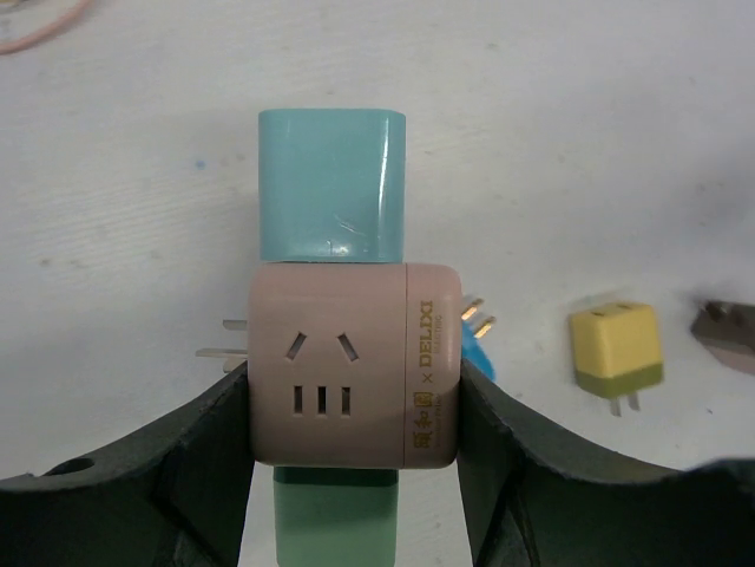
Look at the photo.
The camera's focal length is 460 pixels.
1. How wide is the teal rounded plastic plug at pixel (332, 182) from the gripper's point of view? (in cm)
4.0
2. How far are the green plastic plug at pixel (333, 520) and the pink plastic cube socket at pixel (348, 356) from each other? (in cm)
6.1
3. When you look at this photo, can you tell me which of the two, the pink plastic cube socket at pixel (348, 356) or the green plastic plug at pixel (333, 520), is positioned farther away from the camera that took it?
green plastic plug
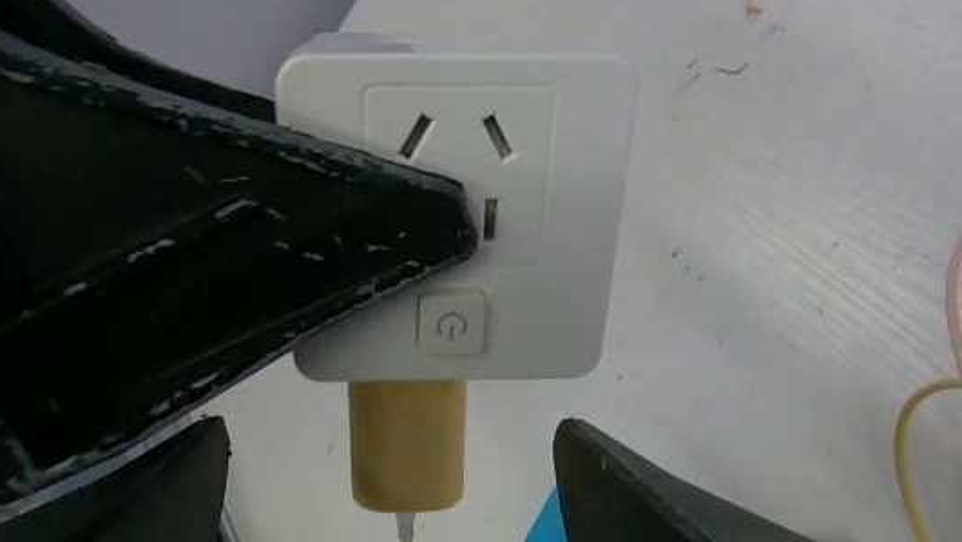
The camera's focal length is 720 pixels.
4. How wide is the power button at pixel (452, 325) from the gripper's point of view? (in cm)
1.2
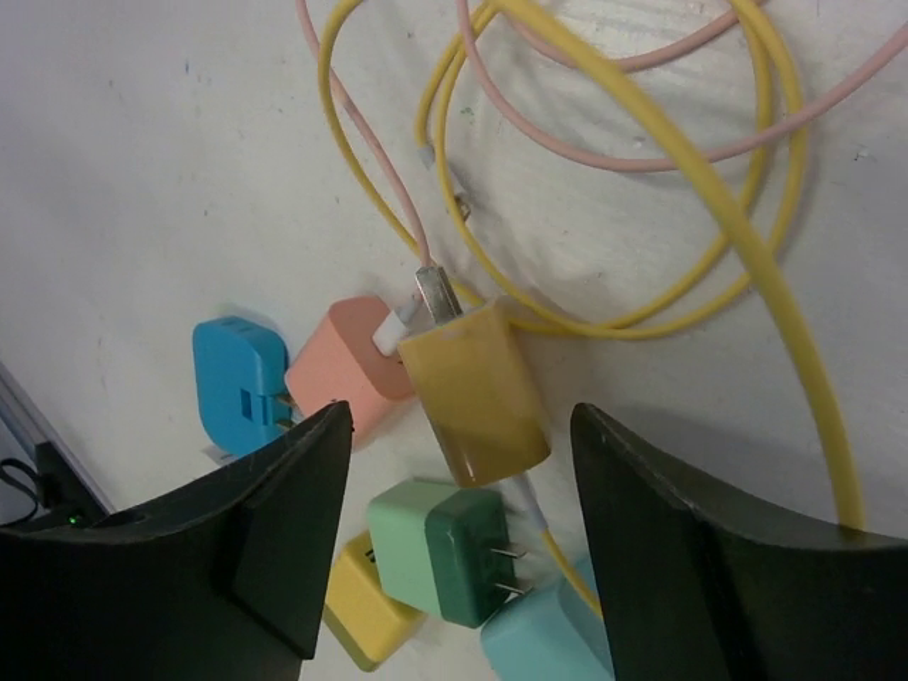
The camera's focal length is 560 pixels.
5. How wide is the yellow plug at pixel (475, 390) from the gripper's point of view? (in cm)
2.8
